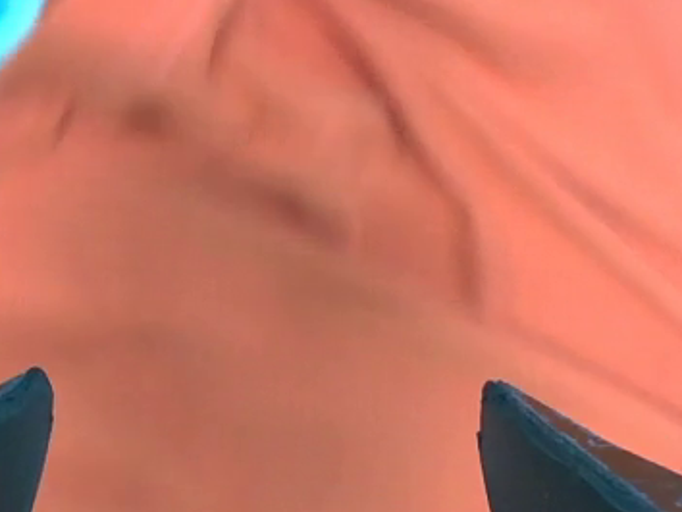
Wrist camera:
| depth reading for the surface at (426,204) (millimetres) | 280 |
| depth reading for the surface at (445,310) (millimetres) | 287 |
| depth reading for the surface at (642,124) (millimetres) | 310 |
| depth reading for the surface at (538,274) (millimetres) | 300 |
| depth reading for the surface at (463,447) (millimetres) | 297 |
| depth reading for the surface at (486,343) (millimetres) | 296 |
